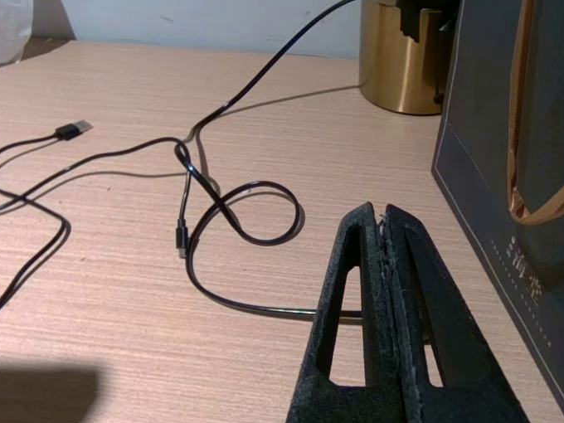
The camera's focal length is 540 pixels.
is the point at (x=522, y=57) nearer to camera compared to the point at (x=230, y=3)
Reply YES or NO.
YES.
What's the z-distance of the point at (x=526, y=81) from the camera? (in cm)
Around 27.9 cm.
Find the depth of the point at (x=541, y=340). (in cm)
Around 30.8 cm.
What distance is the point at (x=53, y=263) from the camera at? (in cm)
Around 40.4 cm.
